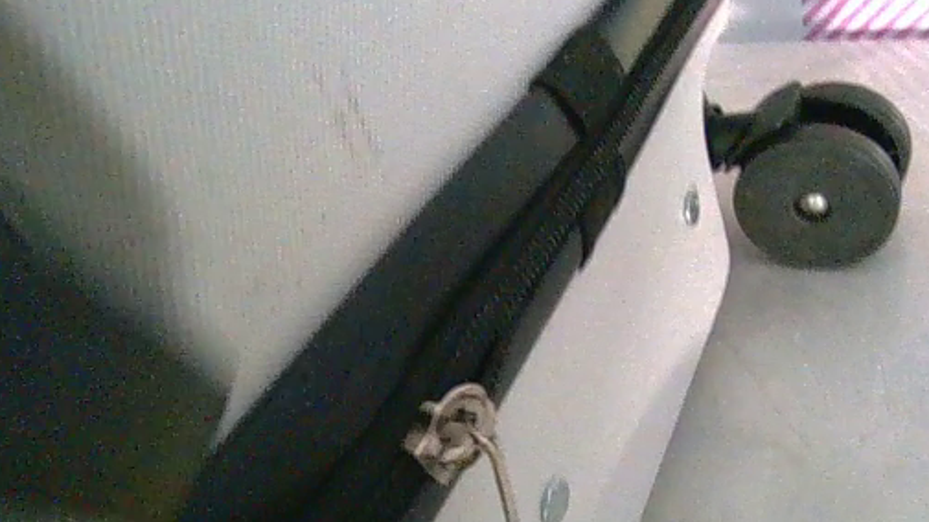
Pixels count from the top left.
If the luggage @ (x=339, y=140) is the reference, is the wheel @ (x=817, y=197) farther from the camera or closer? Answer: farther
In terms of the image's left and right, which way does the wheel @ (x=817, y=197) go to reach the luggage @ (x=339, y=140)? Answer: left
With the gripper camera view in mind, would the wheel @ (x=817, y=197) be narrower than 1 inch? Write 1 for yes and 0 for no. Answer: 0
